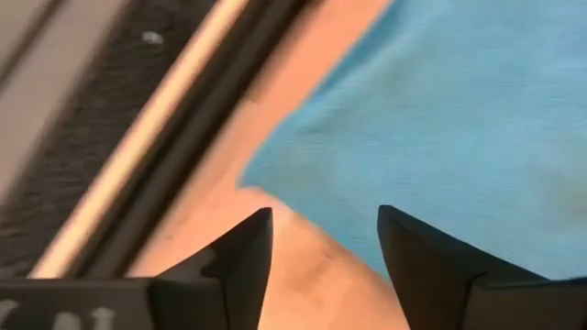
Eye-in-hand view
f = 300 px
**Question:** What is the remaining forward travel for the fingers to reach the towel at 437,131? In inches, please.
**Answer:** 1.7 in

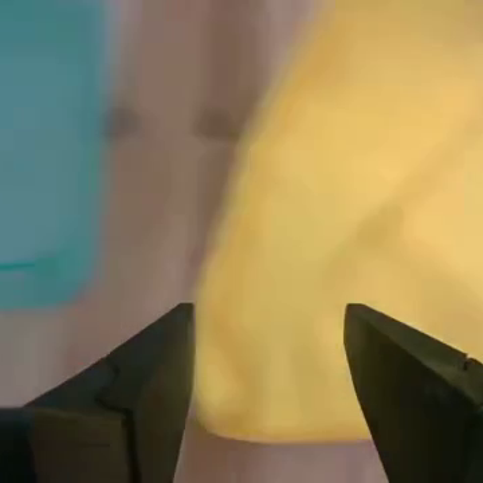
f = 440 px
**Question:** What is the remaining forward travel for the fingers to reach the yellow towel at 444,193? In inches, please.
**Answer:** 4.7 in

